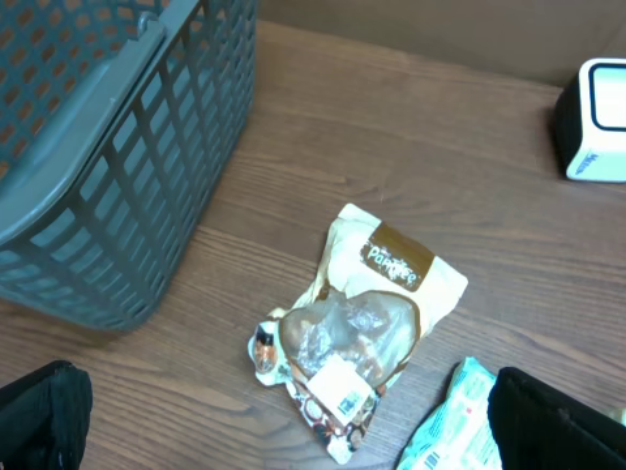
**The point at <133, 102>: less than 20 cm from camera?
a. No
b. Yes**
a.

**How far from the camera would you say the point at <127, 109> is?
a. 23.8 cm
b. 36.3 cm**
a.

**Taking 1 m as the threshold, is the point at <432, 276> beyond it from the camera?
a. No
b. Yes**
a.

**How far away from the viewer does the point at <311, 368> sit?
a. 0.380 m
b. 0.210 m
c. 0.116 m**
a.

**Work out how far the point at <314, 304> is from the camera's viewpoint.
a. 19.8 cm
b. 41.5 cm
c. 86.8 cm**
b.

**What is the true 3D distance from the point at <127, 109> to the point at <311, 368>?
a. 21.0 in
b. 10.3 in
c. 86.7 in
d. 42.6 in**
b.

